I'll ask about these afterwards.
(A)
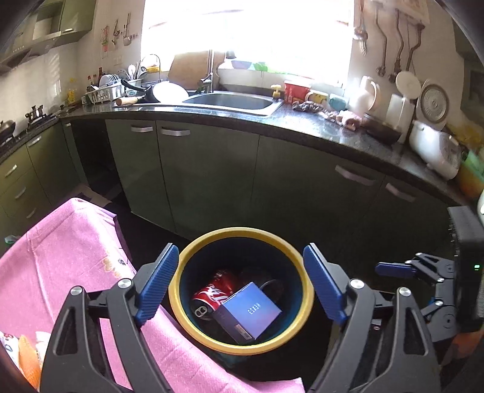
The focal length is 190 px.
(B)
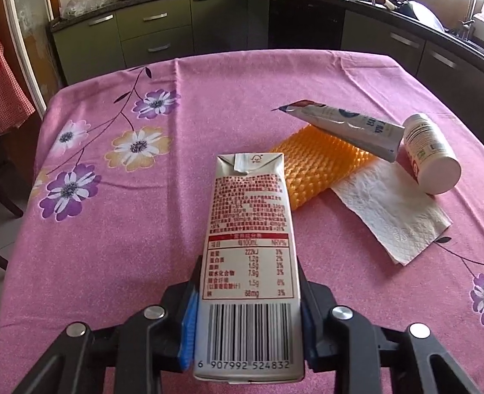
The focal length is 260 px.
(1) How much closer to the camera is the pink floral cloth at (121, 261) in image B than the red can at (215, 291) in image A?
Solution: 0.145 m.
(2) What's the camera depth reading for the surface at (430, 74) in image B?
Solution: 0.661 m.
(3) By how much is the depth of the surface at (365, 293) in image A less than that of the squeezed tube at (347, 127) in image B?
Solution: 0.134 m.
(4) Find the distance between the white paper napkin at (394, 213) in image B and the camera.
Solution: 0.191 m.
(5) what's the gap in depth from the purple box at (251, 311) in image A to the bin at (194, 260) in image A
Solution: 0.068 m.
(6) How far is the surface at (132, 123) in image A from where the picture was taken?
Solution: 0.660 m.
